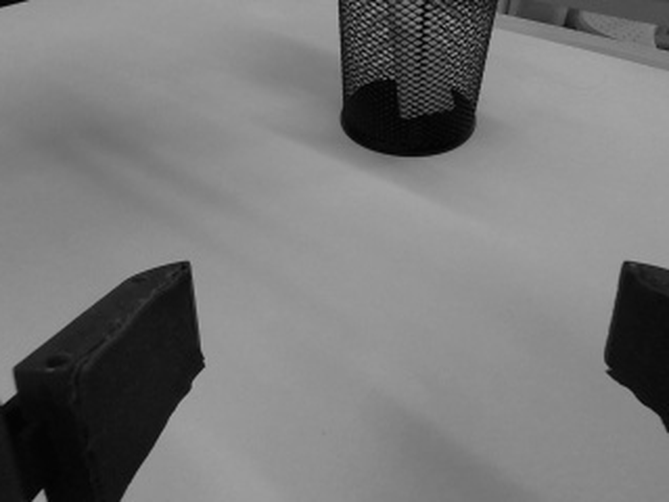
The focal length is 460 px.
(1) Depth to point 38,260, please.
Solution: Roughly 21.3 centimeters.
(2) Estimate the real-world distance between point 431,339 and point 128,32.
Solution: Roughly 38.9 centimeters in a straight line.
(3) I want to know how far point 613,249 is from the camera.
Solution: About 19.7 centimeters.
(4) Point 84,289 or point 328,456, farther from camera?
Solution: Probably point 84,289.
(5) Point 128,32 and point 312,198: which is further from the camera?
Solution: The farther one is point 128,32.
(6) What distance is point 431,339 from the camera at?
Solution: 17.1 centimeters from the camera.
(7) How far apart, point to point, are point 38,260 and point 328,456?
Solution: Close to 16.1 centimeters.
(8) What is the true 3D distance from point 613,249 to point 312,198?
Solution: I get 14.4 centimeters.
